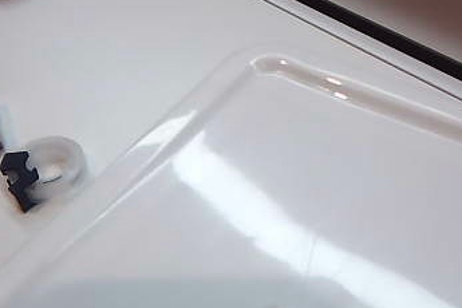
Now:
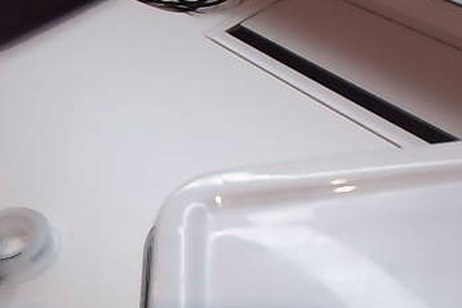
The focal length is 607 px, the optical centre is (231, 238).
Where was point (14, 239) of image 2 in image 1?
[52, 165]
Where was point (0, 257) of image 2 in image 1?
[42, 181]
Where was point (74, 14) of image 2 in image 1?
out of view
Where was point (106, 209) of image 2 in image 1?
[134, 136]
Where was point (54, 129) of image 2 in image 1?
[76, 66]
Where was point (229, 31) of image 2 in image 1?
out of view
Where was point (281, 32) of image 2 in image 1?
out of view
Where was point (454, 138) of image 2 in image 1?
[453, 60]
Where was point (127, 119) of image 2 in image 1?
[145, 54]
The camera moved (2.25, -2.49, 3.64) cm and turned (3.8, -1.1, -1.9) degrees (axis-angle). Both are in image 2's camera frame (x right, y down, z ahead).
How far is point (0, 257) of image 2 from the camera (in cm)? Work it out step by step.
Match in image 1: (42, 181)
Lens distortion: small
With the camera's turn undone = (42, 181) rotated by (-3.8, 1.1, 1.9) degrees = (57, 216)
Parallax in x = 57 - 0 = 57 px
Pixels from centre = 57 - 231 = -174 px
Depth = (focal length · move right - pixels from centre · move ahead) / parallax = (607 · 2.25 - (-174) · 3.64) / 57 = (1365.75 - (-633.36)) / 57 = 1999.11 / 57 = 35.1 cm
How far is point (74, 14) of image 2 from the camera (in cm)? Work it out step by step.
Match in image 1: out of view, so can't triangulate
Depth ≈ 54.4 cm
